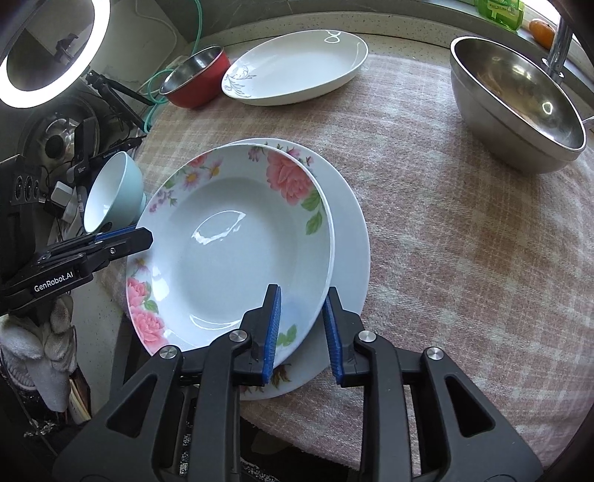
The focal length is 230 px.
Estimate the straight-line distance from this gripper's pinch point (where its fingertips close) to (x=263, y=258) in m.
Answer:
0.04

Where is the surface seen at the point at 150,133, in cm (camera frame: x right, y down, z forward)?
(-24.6, -16.9, 29.6)

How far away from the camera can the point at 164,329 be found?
147mm

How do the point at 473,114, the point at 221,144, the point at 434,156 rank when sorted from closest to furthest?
the point at 473,114 < the point at 434,156 < the point at 221,144

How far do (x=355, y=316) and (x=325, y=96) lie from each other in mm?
218

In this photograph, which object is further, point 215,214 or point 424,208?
point 215,214

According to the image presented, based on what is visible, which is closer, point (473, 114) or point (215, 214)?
point (473, 114)

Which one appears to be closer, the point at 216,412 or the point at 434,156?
the point at 216,412

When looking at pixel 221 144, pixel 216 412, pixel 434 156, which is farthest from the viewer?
pixel 221 144

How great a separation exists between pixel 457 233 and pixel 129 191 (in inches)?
12.34

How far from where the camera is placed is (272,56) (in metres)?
0.26

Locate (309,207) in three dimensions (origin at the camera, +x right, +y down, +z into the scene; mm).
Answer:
(7, -16, 139)

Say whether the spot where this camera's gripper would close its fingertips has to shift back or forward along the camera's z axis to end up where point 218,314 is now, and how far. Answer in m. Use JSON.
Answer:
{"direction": "forward", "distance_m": 0.026}

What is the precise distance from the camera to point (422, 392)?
0.185ft

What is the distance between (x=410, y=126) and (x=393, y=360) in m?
0.19

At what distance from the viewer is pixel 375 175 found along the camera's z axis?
0.17 m

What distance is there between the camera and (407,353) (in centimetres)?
7.2

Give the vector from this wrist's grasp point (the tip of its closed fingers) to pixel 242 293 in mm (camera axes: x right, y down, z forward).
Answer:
(-40, 5, 26)

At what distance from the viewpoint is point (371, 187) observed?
0.553 feet

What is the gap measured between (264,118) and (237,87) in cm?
7.5

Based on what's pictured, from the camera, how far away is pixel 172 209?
7.34 inches

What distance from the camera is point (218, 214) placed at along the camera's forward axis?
0.18 m

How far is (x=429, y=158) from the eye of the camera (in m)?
0.16

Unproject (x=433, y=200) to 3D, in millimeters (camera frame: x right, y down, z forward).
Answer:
(101, -26, 149)

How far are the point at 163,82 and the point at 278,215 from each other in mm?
308

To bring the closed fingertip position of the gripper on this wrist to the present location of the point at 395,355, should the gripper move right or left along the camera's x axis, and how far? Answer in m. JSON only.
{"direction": "right", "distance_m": 0.033}

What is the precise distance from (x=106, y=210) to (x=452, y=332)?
1.302 feet
